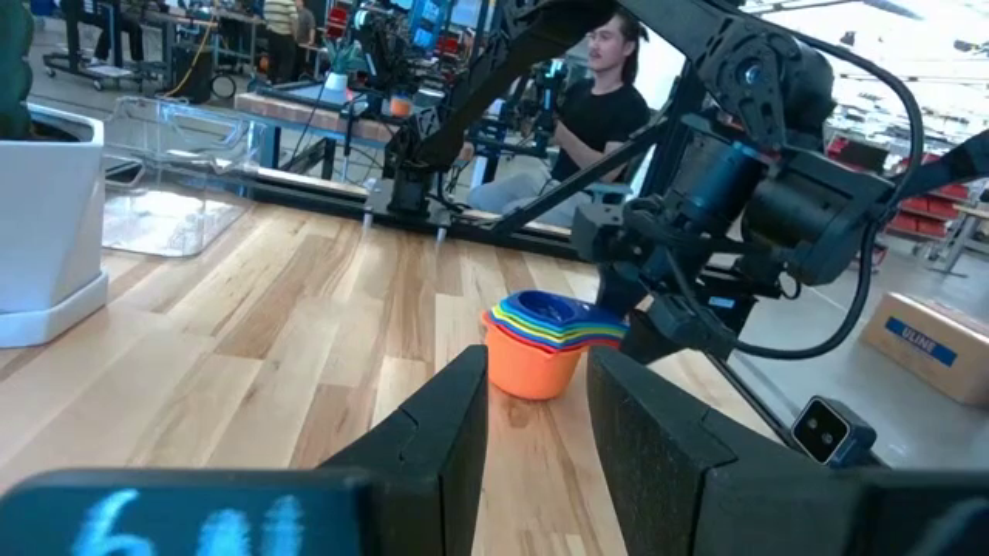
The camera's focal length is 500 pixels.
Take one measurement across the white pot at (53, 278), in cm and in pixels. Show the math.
Real span: about 16.8 cm
Opposite edges: (54, 110), (54, 337)
Span in the image = 337 - 110 = 227 px
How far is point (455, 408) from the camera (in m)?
0.074
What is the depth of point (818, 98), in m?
0.333
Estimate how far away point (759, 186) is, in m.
0.337
